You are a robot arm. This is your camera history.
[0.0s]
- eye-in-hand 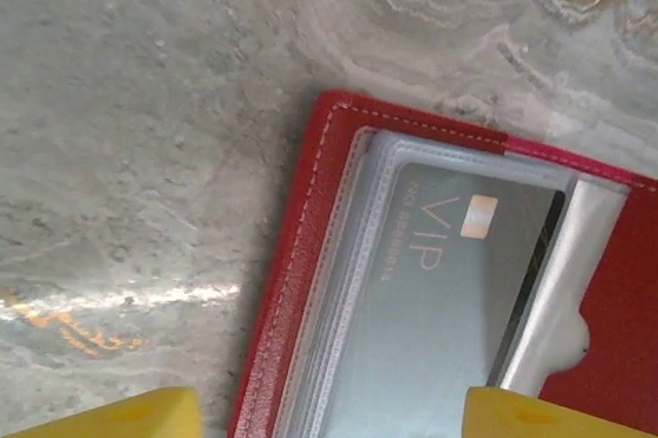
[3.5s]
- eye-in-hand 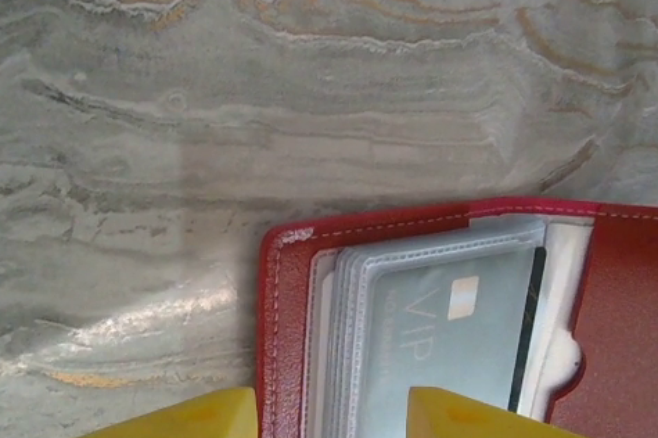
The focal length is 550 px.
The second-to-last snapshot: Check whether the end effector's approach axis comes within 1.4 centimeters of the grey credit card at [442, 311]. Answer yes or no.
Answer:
No
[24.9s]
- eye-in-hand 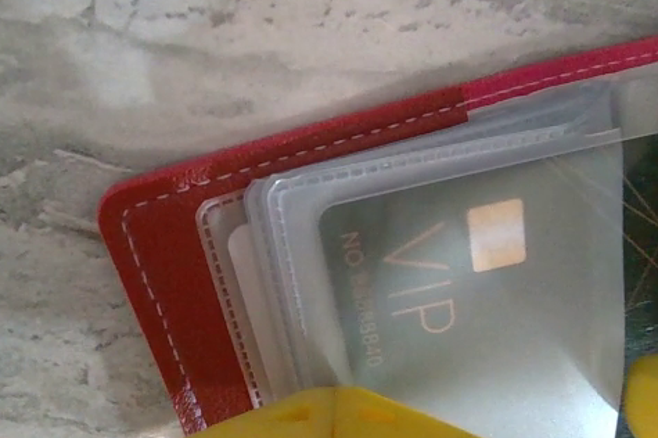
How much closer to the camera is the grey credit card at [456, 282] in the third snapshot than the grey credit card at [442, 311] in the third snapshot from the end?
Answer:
5.4 centimeters
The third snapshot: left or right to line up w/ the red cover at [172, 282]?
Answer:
Left
